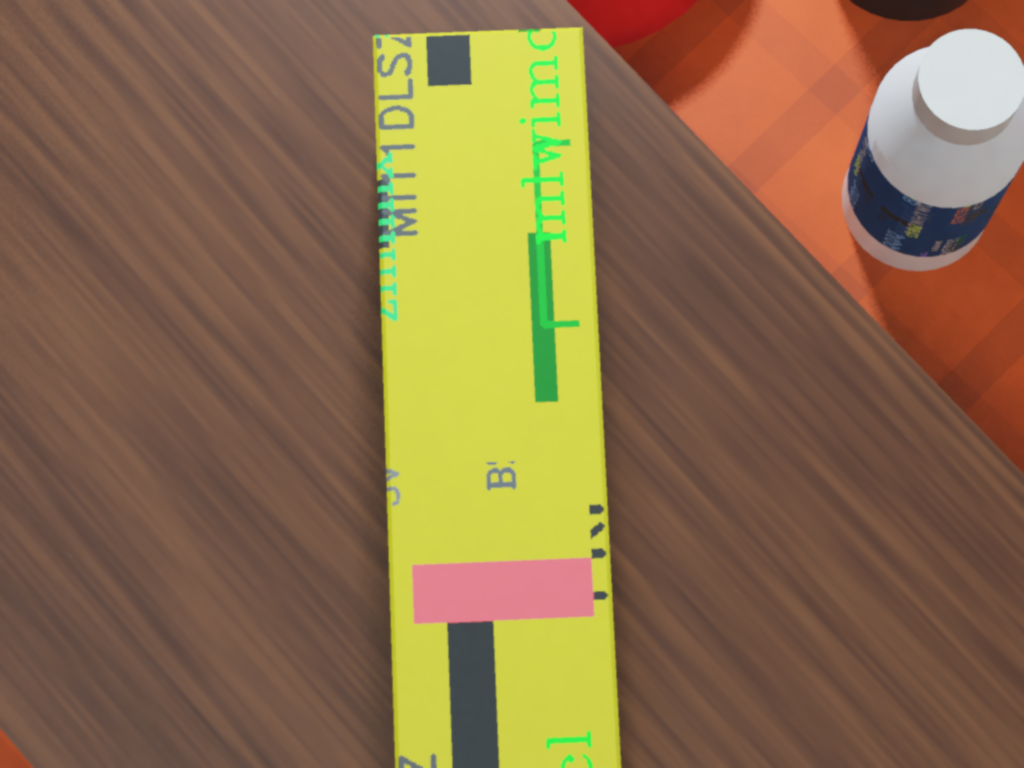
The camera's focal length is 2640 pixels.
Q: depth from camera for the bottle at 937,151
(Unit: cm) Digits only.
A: 75.5
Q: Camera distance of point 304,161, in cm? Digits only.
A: 58.4
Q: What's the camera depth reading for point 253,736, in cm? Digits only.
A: 55.2
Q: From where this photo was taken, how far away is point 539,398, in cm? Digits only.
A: 53.0
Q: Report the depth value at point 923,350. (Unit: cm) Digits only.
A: 83.1
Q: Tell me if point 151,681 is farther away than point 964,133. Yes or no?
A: no
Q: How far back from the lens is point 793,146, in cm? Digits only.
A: 84.8
